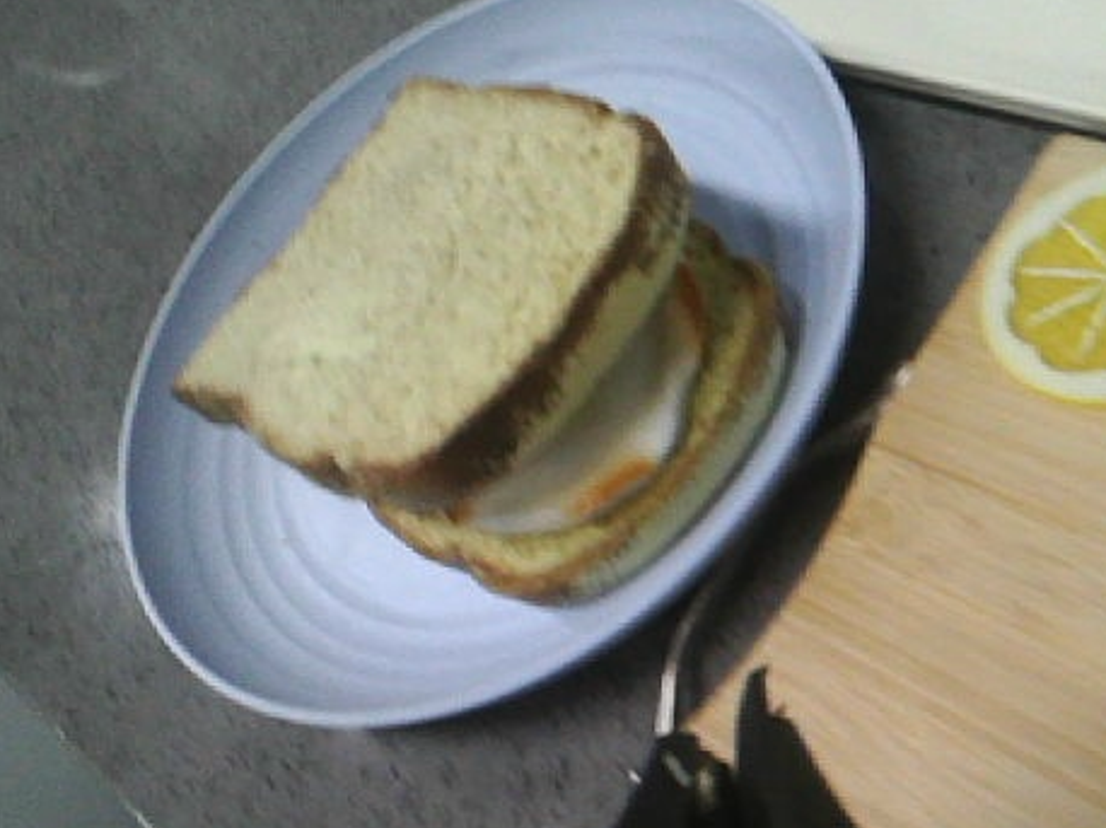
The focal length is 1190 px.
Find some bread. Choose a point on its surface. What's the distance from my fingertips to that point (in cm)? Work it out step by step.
Where the fingertips would meet: at (737, 817), depth ≈ 11.7 cm
Bread: at (486, 252), depth ≈ 26.4 cm
Forward = object depth − fingertip depth = 26.4 − 11.7 = 14.7 cm
Right of the fingertips ≈ -5.2 cm
Down from the fingertips ≈ -8.5 cm
Distance = √(forward² + right² + down²) = √(14.7² + (-5.2)² + (-8.5)²) = 17.8 cm
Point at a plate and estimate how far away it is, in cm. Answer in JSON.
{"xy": [276, 590], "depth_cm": 32.6}
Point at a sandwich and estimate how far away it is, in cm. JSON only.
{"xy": [503, 343], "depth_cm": 24.5}
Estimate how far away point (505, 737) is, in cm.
28.4
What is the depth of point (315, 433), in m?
0.26
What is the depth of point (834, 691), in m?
0.24
